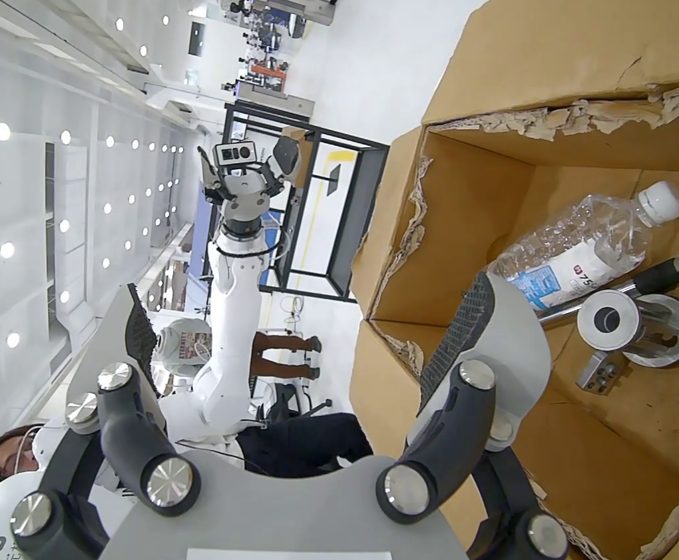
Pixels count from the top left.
Question: How far is point 564,214 from me, looking through this camera?
A. 28 inches B. 13 inches C. 42 inches D. 19 inches
Answer: B. 13 inches

Question: From this vantage point, how far off is point 371,260?
A. 29 inches B. 17 inches C. 10 inches
Answer: B. 17 inches

Question: Which one is closer up, point 379,421 or point 351,485?
A. point 379,421 B. point 351,485
Answer: B. point 351,485

Question: Estimate the distance from the camera to point 393,551.
A. 3 inches B. 2 inches
Answer: B. 2 inches

Question: For this image, determine the depth of point 524,142.
A. 24 inches B. 6 inches C. 12 inches
Answer: C. 12 inches

Question: Depth reading at point 547,206?
A. 23 inches B. 15 inches C. 35 inches
Answer: B. 15 inches

Question: Say how far point 351,485 is from point 564,214.
A. 9 inches B. 32 inches C. 21 inches D. 14 inches
Answer: D. 14 inches

